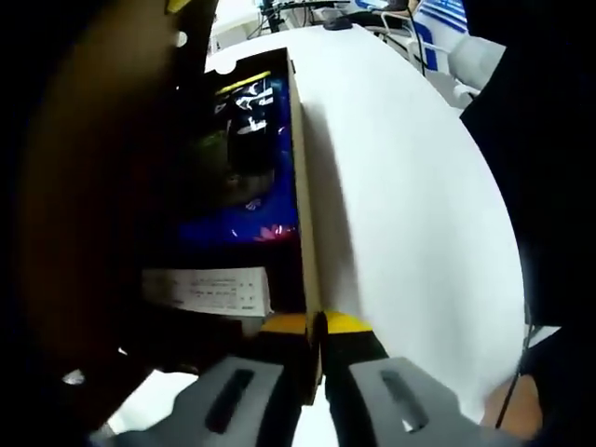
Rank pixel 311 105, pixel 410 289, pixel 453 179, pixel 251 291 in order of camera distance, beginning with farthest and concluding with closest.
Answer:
pixel 311 105, pixel 453 179, pixel 410 289, pixel 251 291

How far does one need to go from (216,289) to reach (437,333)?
0.602 feet

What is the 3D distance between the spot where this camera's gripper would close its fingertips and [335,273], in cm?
4.5

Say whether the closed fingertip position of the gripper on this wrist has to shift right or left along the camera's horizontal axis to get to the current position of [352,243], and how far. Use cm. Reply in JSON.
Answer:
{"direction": "right", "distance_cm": 3.8}

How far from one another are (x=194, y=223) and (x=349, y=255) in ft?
0.43

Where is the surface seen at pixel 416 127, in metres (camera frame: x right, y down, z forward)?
(0.133, -0.125, 0.200)

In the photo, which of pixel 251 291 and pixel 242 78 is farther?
pixel 242 78

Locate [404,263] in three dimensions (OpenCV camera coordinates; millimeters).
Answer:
(81, 33, 156)

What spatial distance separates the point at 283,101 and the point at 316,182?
8.8cm

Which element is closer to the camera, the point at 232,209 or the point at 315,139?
the point at 232,209

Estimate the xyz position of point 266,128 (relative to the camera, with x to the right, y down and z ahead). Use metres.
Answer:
(-0.037, -0.081, 0.145)

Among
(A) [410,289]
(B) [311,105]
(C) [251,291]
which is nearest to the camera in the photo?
(C) [251,291]

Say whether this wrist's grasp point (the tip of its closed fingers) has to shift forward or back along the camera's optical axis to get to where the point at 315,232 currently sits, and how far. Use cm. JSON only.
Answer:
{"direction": "forward", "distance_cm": 5.1}

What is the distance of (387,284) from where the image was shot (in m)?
0.15

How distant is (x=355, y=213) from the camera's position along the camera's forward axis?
0.17 metres

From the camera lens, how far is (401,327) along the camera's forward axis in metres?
0.14

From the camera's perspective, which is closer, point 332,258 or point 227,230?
point 227,230

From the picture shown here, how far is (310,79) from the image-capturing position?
25.4cm

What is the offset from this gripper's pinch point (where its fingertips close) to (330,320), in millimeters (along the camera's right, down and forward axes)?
(12, 1, -28)

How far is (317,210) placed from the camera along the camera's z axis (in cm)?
18.1

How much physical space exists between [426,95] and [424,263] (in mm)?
263

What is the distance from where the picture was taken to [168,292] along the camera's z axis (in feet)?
0.36

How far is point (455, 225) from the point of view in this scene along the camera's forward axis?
15.8 centimetres

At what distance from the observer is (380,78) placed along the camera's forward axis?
24.0cm

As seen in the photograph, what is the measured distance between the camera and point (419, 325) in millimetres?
137

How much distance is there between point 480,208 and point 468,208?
19 mm

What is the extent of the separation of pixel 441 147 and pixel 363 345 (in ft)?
0.76
